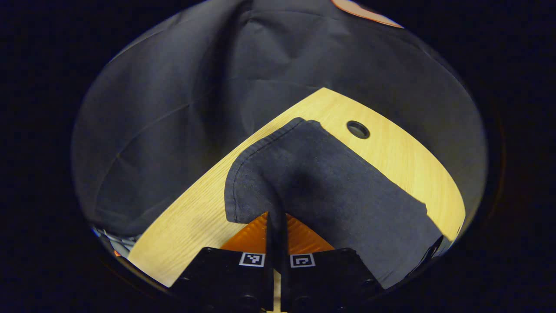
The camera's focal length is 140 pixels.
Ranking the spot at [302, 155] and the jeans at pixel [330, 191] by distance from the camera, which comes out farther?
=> spot at [302, 155]
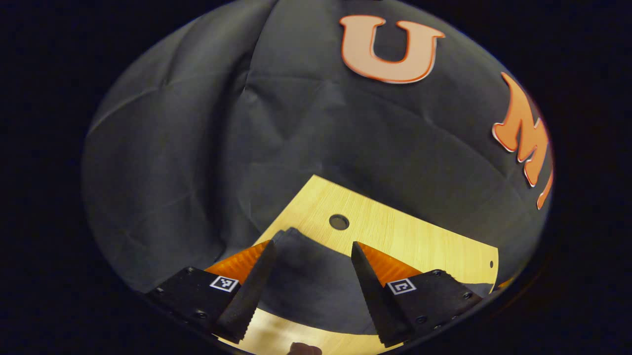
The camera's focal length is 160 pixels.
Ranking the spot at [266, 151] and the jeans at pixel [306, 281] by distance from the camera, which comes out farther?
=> spot at [266, 151]
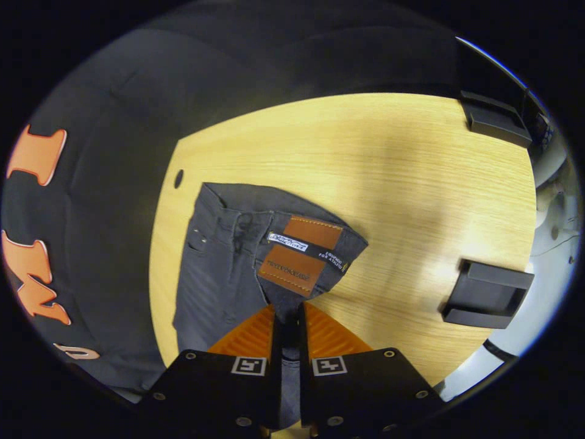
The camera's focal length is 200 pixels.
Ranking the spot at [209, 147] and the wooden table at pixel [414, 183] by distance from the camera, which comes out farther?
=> spot at [209, 147]
